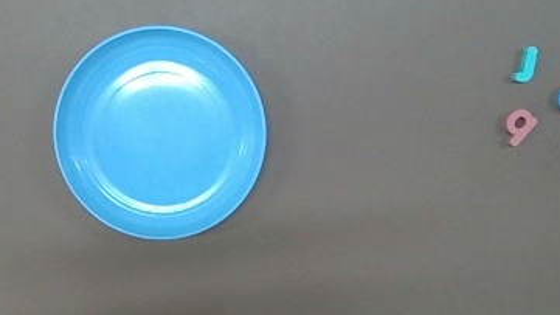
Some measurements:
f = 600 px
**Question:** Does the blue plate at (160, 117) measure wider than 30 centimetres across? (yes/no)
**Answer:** no

